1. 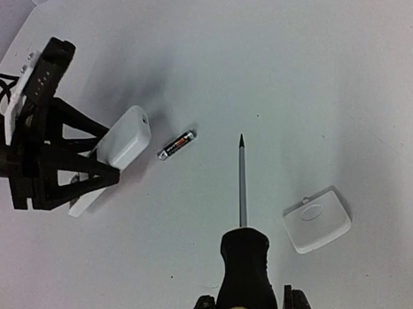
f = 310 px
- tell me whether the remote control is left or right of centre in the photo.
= left
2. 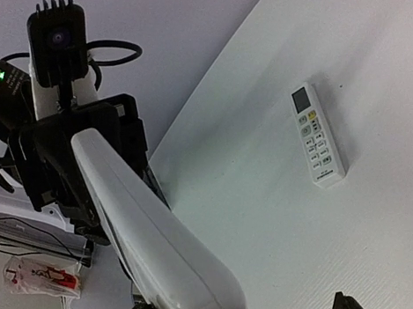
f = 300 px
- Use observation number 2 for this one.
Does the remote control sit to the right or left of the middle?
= right
